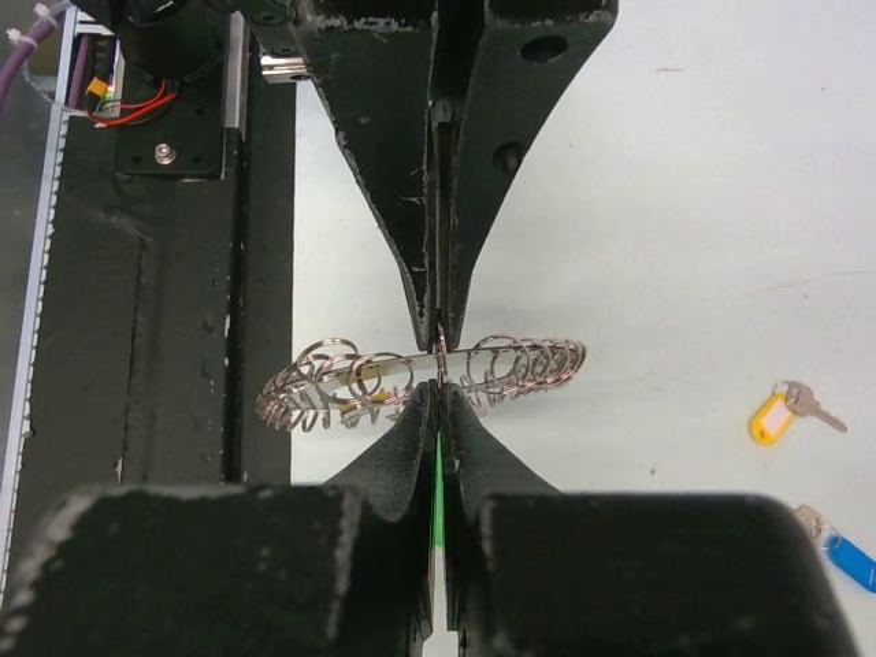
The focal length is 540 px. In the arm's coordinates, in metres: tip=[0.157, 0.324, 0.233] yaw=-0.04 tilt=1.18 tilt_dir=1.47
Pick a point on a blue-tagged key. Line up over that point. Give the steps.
Blue-tagged key: pixel (843, 553)
Where the gripper would land: (399, 448)
Error right in the picture ≈ 0.313 m
Error up in the picture ≈ -0.073 m
Picture right, in the arm's axes = (cos(yaw), sin(yaw)) = (cos(-0.04), sin(-0.04)) = (0.999, -0.040)
Picture up, in the arm's axes = (-sin(yaw), cos(yaw)) = (0.040, 0.999)
Move = error right × picture right + error up × picture up = 0.313 × (0.999, -0.040) + (-0.073) × (0.040, 0.999) = (0.310, -0.085) m
Target = tip + move = (0.157, 0.324) + (0.310, -0.085) = (0.467, 0.239) m
Length of the move = √(0.310² + (-0.085)²) = 0.321 m
Already lined up (within 0.02 m)? 0.321 ≥ 0.02, so no
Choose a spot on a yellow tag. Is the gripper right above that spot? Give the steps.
Yellow tag: pixel (774, 418)
Where the gripper would land: (399, 448)
Error right in the picture ≈ 0.274 m
Error up in the picture ≈ 0.021 m
Picture right, in the arm's axes = (cos(yaw), sin(yaw)) = (cos(-0.04), sin(-0.04)) = (0.999, -0.040)
Picture up, in the arm's axes = (-sin(yaw), cos(yaw)) = (0.040, 0.999)
Move = error right × picture right + error up × picture up = 0.274 × (0.999, -0.040) + 0.021 × (0.040, 0.999) = (0.275, 0.010) m
Target = tip + move = (0.157, 0.324) + (0.275, 0.010) = (0.432, 0.334) m
Length of the move = √(0.275² + 0.010²) = 0.275 m
Lined up (within 0.02 m)? 0.275 ≥ 0.02, so no
